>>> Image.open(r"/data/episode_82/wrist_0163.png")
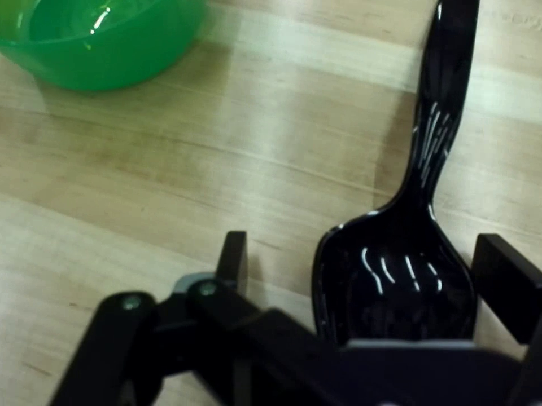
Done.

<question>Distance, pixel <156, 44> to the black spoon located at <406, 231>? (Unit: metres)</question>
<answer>0.132</answer>
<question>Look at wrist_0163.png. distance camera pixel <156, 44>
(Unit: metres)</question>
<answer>0.181</answer>
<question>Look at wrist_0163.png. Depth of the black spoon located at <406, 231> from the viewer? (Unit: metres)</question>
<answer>0.160</answer>
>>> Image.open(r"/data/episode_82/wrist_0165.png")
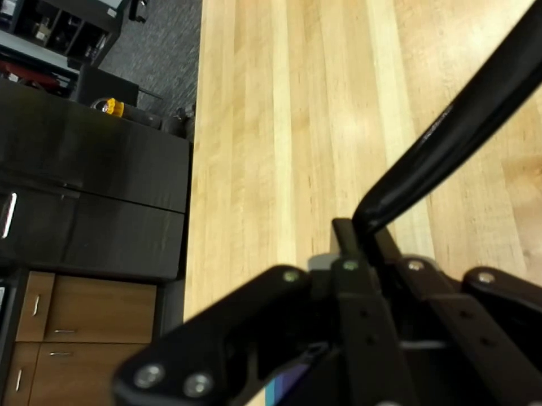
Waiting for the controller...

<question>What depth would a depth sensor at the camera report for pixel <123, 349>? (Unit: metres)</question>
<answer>2.431</answer>
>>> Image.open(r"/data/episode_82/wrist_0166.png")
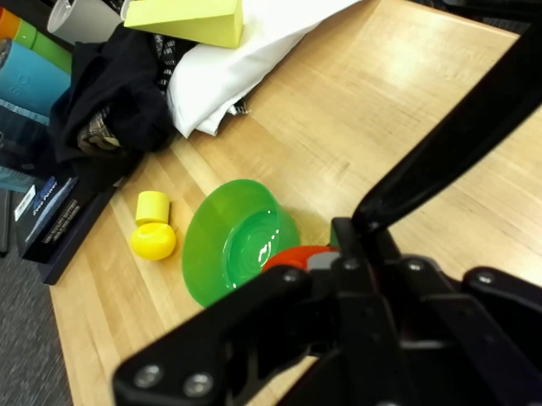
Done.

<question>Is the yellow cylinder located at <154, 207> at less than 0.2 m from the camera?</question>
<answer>No</answer>
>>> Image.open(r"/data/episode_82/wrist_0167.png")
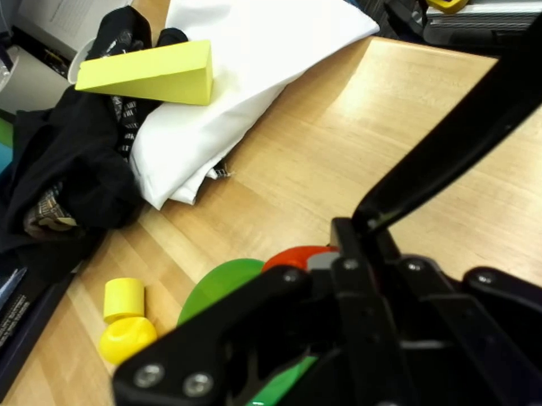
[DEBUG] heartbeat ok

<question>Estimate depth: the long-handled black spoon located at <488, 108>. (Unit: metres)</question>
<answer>0.094</answer>
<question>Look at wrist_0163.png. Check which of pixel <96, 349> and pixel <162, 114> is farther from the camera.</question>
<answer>pixel <162, 114></answer>
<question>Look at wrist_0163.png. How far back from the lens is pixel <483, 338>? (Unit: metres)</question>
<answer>0.154</answer>
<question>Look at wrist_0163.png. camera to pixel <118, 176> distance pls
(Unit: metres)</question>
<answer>0.193</answer>
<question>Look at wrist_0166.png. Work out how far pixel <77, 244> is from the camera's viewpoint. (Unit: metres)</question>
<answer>0.640</answer>
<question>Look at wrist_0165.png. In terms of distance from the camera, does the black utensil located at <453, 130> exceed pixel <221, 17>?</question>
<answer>No</answer>
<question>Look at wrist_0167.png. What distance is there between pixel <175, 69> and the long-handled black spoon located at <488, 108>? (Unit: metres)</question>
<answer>0.377</answer>
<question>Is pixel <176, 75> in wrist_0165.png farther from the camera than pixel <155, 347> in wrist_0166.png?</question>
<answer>Yes</answer>
